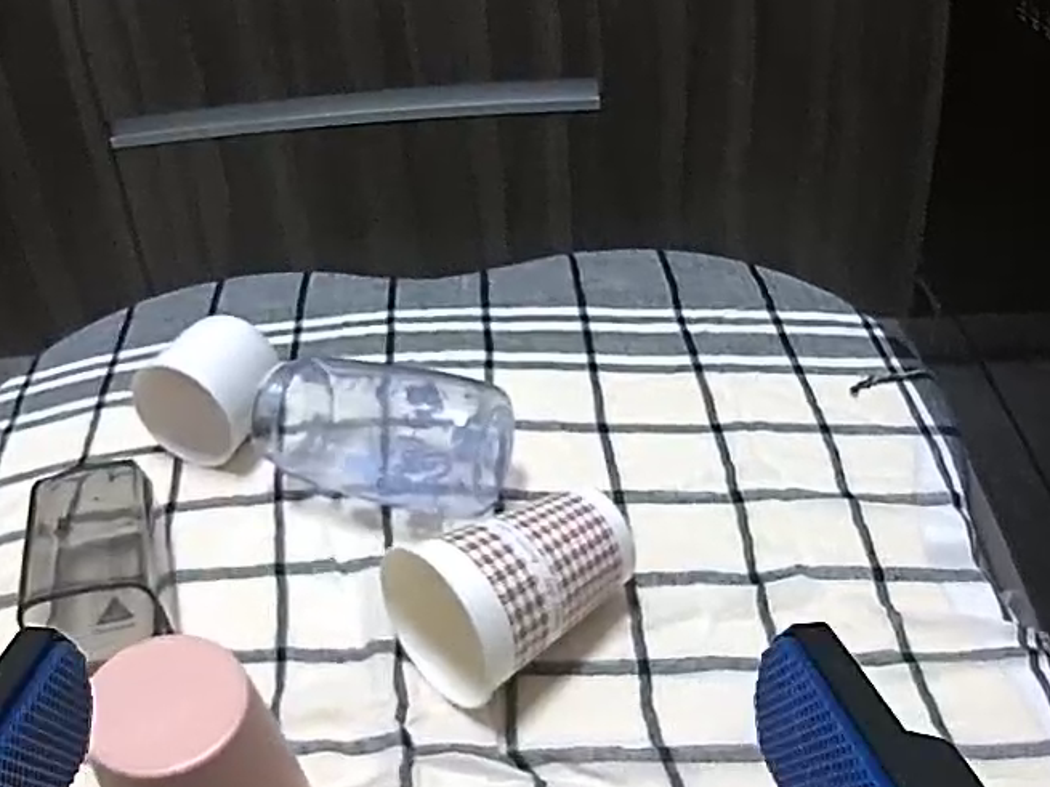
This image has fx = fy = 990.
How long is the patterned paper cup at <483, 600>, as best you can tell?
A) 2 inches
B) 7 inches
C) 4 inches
C)
